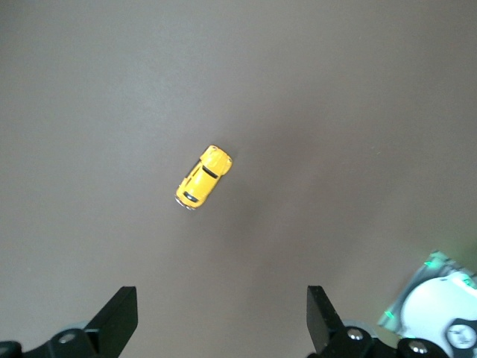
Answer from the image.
How far into the scene is the yellow beetle car seen at column 214, row 163, counting from the camera? Report lengths in cm. Answer: 44.5
How broad is the yellow beetle car seen at column 214, row 163? Report lengths in cm. Answer: 4.5
Along whichever side is longest, how long is the yellow beetle car seen at column 214, row 163? Report lengths in cm. Answer: 10.8
